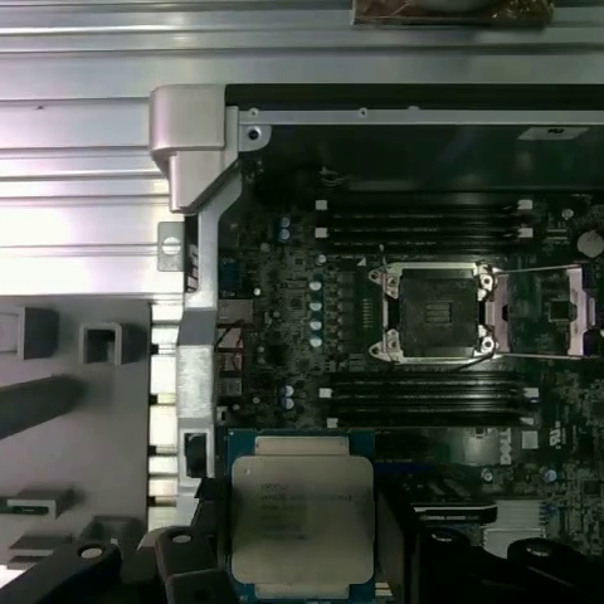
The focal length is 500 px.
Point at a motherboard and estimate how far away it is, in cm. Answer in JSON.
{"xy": [448, 324], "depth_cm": 37.0}
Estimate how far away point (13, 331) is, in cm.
38.5
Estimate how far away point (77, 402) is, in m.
0.39
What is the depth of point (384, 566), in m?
0.13
